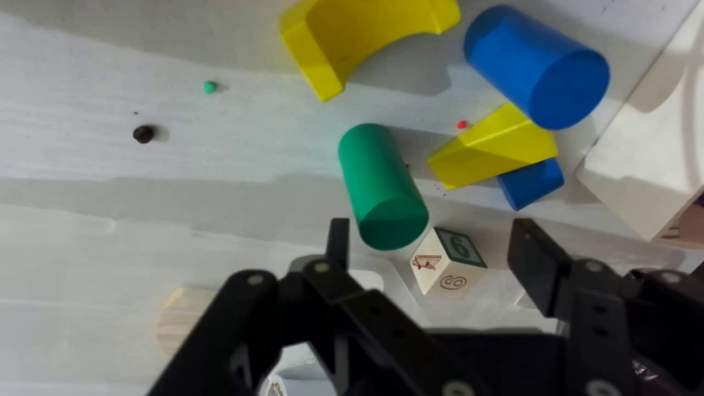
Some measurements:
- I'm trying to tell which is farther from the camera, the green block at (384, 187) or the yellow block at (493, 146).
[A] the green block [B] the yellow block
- B
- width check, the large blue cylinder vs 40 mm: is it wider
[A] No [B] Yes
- A
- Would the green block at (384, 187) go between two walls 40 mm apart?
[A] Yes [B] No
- A
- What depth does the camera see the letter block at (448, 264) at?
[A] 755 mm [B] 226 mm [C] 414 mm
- B
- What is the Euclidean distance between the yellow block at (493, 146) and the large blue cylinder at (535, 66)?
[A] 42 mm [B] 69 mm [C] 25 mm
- B
